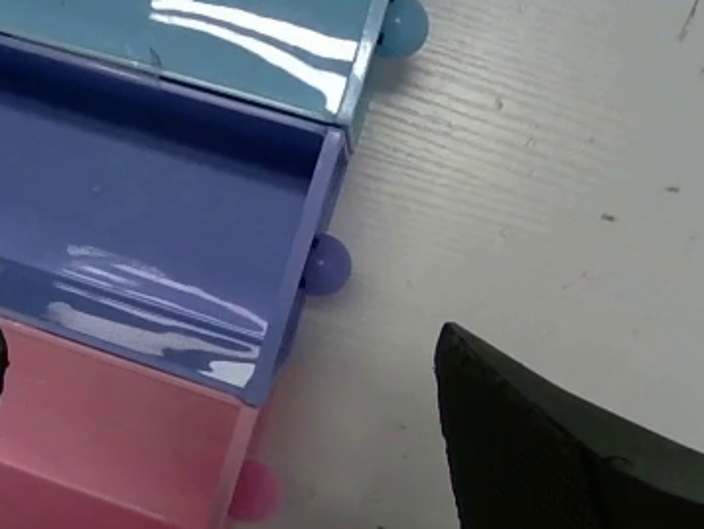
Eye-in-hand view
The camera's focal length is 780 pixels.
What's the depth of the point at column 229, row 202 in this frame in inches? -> 10.5
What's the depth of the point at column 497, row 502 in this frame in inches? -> 4.6
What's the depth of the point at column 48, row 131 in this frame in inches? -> 10.5
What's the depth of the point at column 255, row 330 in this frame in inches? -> 10.6
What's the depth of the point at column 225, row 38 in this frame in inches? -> 10.4
